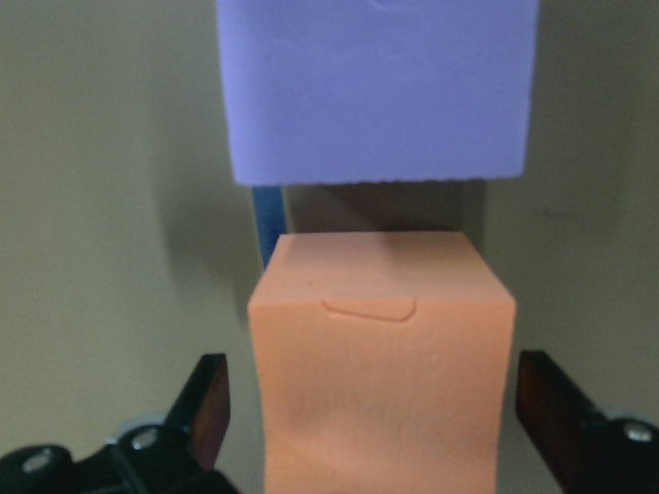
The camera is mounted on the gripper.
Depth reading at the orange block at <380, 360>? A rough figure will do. 0.11 metres
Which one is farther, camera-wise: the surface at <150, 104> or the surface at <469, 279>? The surface at <150, 104>
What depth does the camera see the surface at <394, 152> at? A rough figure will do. 0.09 metres
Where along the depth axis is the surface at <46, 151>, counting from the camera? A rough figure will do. 0.16 metres
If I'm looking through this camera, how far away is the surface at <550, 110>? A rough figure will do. 0.15 metres
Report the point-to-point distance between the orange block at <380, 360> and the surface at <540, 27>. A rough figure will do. 0.11 metres
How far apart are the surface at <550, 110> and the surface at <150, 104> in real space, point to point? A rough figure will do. 0.12 metres
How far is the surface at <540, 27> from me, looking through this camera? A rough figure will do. 0.14 metres
